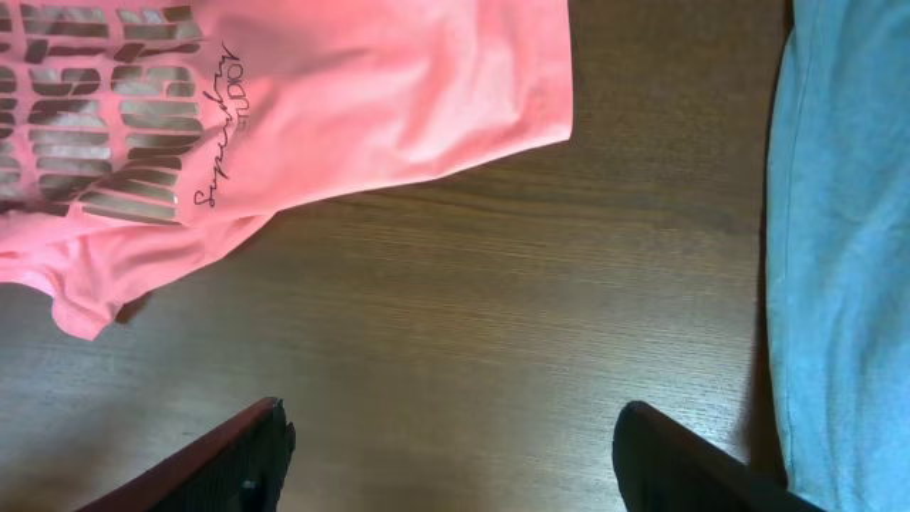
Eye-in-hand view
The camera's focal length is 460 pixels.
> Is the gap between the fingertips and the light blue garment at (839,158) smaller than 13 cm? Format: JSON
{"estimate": false}
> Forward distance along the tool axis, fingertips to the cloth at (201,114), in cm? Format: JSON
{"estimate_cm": 26}
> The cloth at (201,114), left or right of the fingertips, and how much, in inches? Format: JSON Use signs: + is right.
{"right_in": -7}
